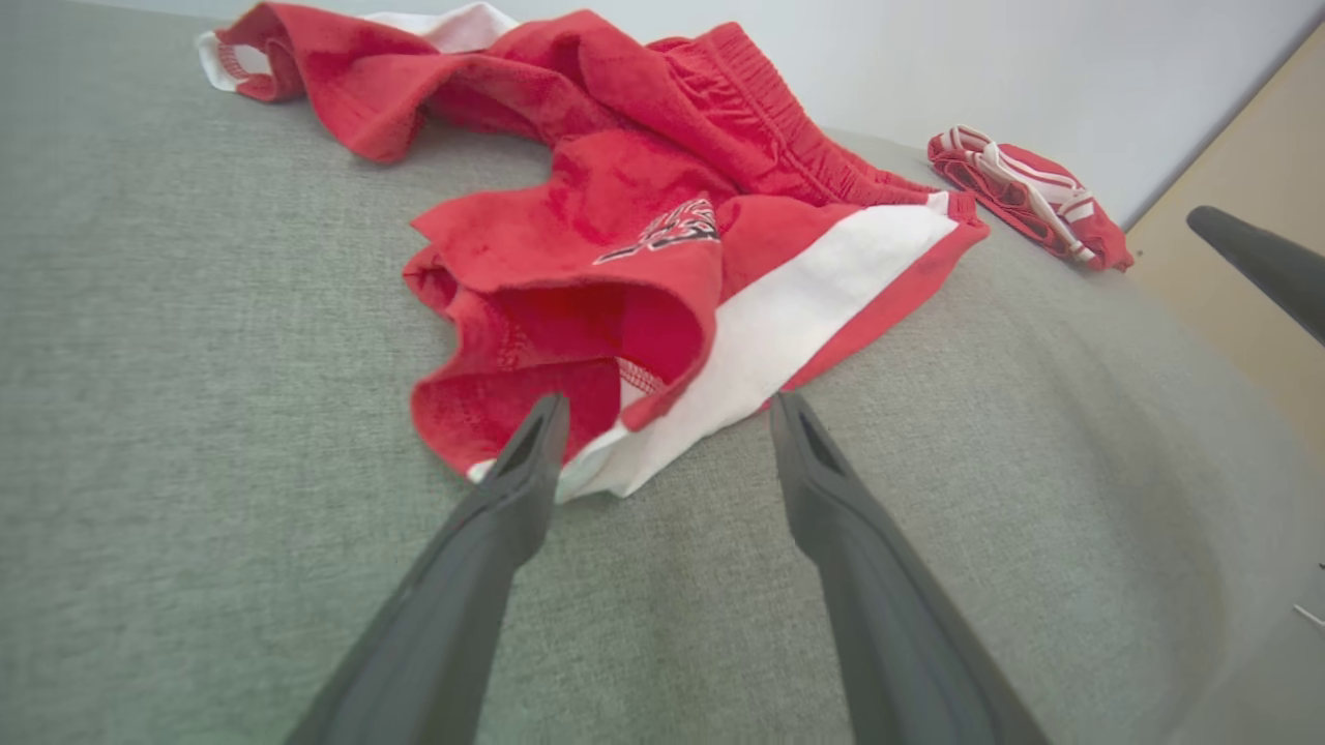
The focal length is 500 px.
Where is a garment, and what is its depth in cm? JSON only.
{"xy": [1014, 179], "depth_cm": 40.3}
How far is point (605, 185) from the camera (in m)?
0.200
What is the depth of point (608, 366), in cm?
15.4
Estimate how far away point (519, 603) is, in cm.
11.8
